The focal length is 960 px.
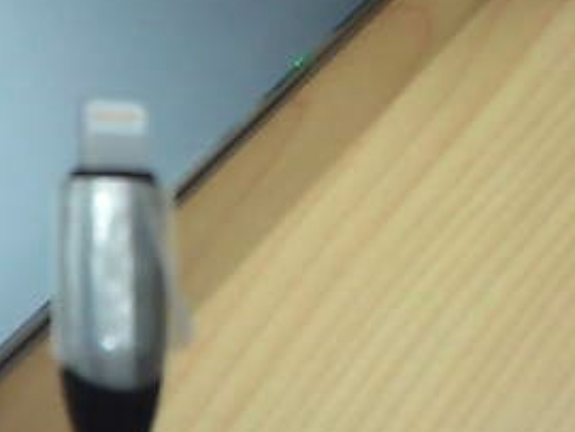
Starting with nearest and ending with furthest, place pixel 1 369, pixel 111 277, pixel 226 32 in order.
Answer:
pixel 111 277 → pixel 1 369 → pixel 226 32

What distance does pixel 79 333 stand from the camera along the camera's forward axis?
3.25 inches

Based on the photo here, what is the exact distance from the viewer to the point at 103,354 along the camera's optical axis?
8.2 centimetres

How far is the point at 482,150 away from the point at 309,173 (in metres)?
0.04

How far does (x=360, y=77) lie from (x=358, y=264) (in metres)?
0.06

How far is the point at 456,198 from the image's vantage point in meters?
0.23

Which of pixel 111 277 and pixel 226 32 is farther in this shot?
pixel 226 32

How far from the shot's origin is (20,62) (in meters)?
0.21

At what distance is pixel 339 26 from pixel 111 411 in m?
0.16

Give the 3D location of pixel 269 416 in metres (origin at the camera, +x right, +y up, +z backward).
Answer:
(-0.004, -0.040, -0.198)

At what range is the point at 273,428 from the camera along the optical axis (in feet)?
0.64

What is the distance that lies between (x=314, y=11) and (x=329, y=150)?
0.110ft

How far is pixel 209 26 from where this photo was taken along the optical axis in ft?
0.73

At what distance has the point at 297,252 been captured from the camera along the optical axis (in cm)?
21.8

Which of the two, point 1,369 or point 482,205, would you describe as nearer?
point 1,369

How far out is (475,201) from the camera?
0.23m

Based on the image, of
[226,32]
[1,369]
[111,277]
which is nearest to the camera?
[111,277]

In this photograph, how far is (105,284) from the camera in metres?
0.08

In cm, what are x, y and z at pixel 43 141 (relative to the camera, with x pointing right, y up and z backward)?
(-5.1, 1.6, -20.0)

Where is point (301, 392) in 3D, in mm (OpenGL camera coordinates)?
(3, -36, -201)

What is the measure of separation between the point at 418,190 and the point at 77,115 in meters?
0.08

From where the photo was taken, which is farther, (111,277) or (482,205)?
(482,205)
